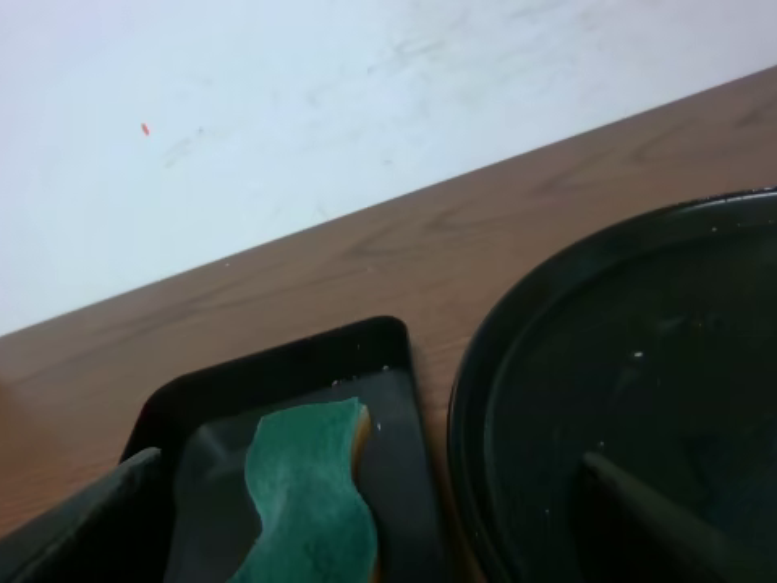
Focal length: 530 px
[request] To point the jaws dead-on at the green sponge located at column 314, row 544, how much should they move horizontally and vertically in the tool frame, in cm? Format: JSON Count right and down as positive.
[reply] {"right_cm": -3, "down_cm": 14}
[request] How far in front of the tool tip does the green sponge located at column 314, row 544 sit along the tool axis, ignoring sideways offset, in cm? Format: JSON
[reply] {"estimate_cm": 9}
